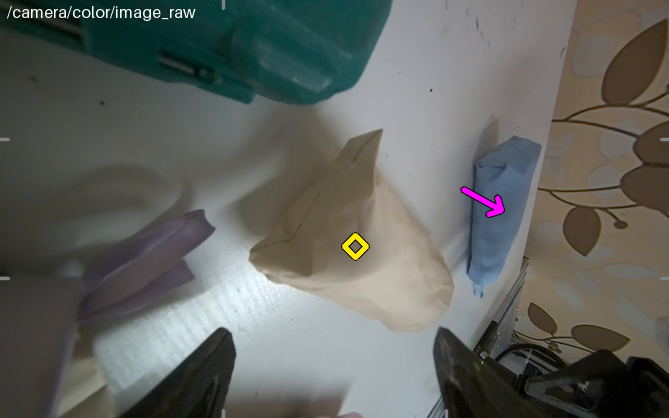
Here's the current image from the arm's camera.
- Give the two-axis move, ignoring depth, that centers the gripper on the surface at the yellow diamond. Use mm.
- right: 9 millimetres, then up: 31 millimetres
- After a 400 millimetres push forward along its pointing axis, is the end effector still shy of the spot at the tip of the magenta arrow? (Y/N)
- N
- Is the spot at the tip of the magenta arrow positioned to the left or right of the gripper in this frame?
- right
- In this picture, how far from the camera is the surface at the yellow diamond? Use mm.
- roughly 98 millimetres
